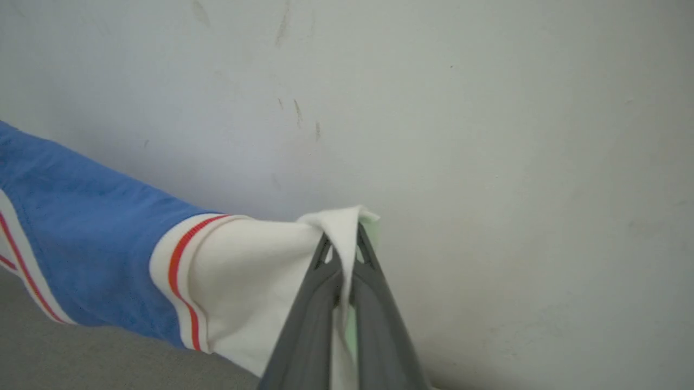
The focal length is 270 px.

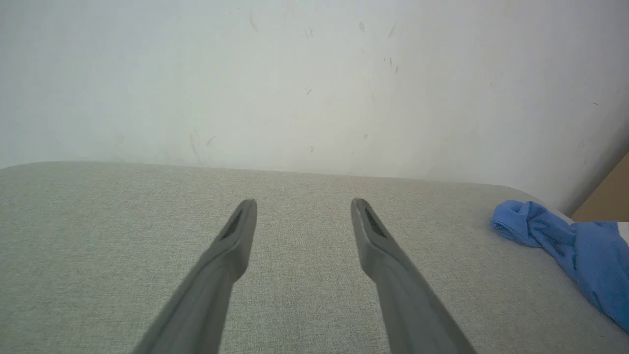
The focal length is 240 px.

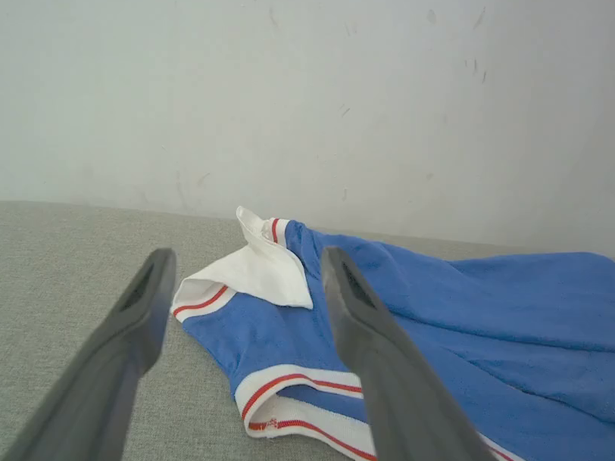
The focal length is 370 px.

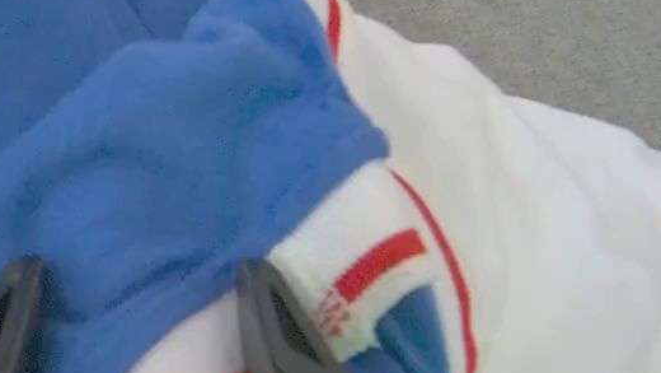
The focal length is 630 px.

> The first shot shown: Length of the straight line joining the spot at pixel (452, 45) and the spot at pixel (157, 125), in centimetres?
26
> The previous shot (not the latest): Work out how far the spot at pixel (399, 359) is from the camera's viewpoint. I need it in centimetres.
7
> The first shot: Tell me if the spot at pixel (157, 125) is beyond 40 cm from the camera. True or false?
False
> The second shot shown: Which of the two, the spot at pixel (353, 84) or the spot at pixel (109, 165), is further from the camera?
spot at pixel (353, 84)
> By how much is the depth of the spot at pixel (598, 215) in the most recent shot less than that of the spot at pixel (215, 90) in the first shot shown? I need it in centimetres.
4
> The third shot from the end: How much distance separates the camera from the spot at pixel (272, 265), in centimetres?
25
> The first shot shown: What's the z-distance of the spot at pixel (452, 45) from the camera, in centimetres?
16
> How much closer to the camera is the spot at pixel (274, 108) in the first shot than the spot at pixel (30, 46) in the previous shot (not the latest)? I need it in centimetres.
24
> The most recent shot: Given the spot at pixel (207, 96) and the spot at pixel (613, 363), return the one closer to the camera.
spot at pixel (207, 96)
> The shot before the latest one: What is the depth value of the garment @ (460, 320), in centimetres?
31
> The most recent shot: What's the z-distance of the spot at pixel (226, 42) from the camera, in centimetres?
11
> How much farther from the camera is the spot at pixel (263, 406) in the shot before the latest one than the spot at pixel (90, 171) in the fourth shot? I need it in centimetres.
13
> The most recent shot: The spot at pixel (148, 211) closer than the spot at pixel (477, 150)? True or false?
True
